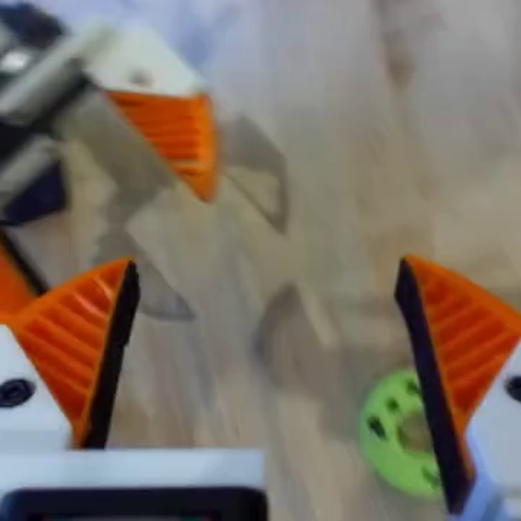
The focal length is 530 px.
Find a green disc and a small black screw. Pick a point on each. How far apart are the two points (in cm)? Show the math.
Green disc: at (394, 439), depth ≈ 37.4 cm
Small black screw: at (15, 391), depth ≈ 14.0 cm
Gap across the image ≈ 18.6 cm
Depth gap = 37.4 - 14.0 = 23.4 cm
Distance = √(gap across the image² + depth gap²) = √(18.6² + 23.4²) = 29.9 cm
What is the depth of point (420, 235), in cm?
39.4
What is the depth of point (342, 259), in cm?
40.8
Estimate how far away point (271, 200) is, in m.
0.425
